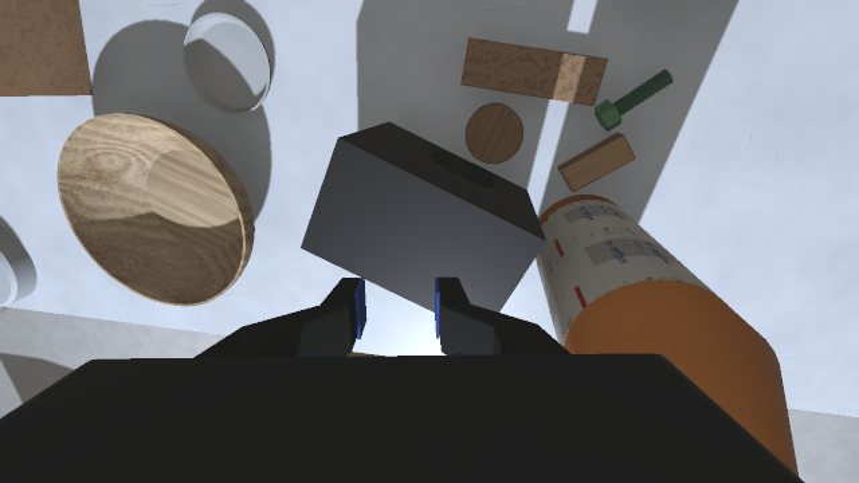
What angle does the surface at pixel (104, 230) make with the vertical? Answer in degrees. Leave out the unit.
24
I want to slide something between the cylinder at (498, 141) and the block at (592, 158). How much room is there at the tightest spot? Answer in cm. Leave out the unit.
3
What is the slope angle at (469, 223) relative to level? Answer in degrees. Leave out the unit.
0
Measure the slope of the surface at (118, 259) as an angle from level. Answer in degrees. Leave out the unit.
72
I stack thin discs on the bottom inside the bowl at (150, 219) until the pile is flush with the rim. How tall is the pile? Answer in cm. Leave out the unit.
4
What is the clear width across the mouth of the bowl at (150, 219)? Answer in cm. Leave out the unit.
14
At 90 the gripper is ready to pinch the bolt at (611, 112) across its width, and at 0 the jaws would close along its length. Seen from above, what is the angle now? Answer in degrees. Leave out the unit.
37
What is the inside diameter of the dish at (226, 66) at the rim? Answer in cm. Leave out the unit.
6
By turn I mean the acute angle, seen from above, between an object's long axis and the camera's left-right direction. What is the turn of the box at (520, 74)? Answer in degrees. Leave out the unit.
9
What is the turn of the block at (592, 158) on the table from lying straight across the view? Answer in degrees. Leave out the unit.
34
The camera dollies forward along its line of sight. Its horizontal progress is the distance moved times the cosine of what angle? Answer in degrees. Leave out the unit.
66
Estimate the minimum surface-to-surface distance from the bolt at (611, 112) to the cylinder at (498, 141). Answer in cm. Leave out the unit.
5
